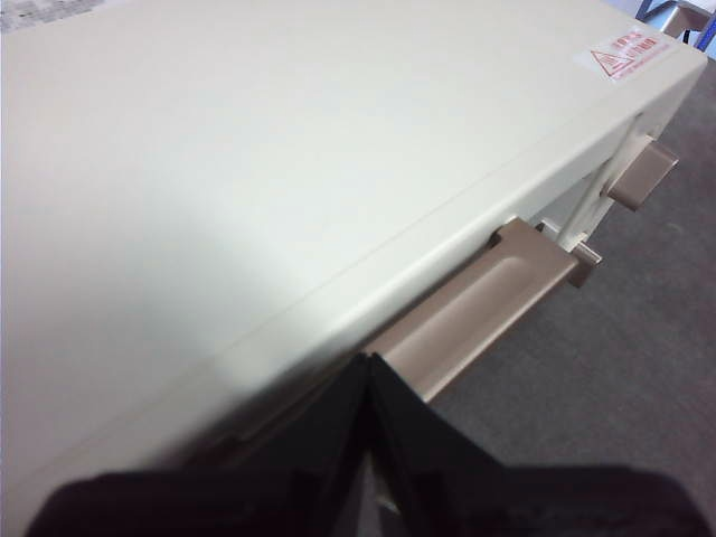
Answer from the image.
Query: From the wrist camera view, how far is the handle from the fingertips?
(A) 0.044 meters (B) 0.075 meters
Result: A
